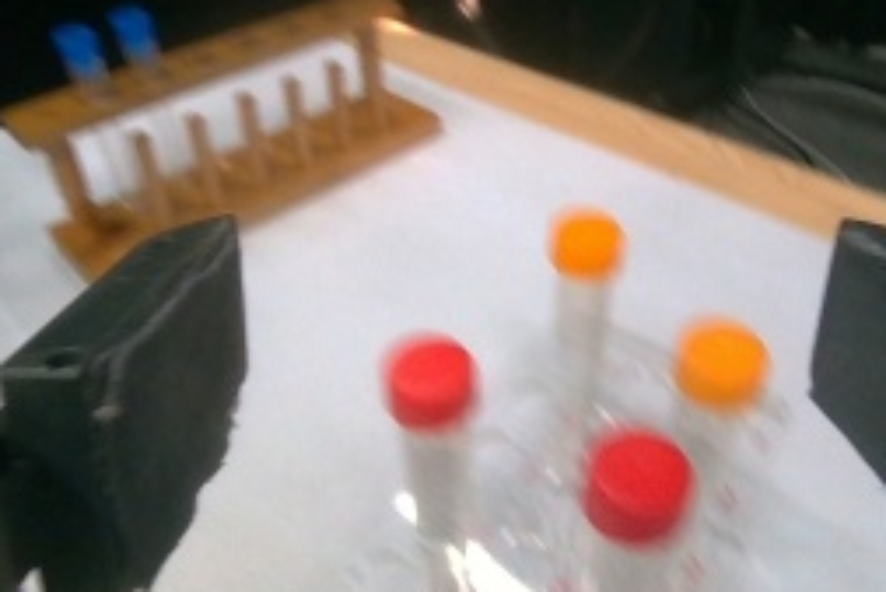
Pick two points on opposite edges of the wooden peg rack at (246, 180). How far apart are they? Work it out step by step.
Actual span: about 10.6 cm
Edges: (192, 43), (253, 218)
Span in the image = sqrt((253 - 192)^2 + (218 - 43)^2) = 185 px
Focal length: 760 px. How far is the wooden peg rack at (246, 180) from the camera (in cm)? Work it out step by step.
Distance = focal length * actual span / span in the image = 760 * 10.6 / 185 = 43.5 cm
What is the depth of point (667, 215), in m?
0.434
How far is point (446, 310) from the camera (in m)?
0.376
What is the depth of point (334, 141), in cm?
47.9
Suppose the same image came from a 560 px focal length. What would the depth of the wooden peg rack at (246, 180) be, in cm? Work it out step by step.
Distance = focal length * actual span / span in the image = 560 * 10.6 / 185 = 32.1 cm
